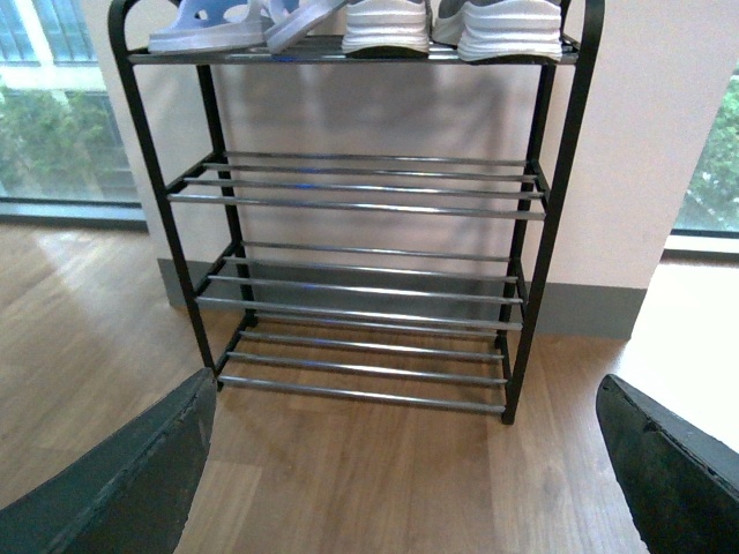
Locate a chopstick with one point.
not in frame
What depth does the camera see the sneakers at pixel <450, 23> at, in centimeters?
44.4cm
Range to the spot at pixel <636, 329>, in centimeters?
90.4cm
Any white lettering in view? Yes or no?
no
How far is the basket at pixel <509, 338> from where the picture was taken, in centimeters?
basket not found
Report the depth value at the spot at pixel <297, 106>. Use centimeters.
72.0cm
